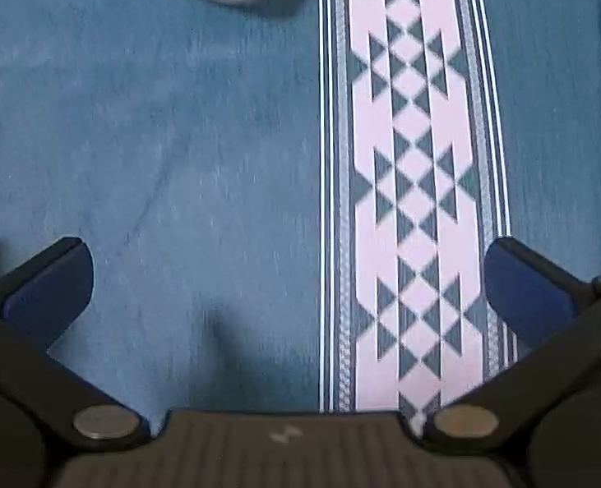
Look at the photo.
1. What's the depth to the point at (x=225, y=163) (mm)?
about 236 mm
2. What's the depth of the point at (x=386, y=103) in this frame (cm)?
about 23.4 cm
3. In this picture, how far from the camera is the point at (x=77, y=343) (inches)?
about 9.0 in
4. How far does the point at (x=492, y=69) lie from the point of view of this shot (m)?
about 0.231 m
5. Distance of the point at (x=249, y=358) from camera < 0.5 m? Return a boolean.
true
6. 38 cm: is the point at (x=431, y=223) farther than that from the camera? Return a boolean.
false
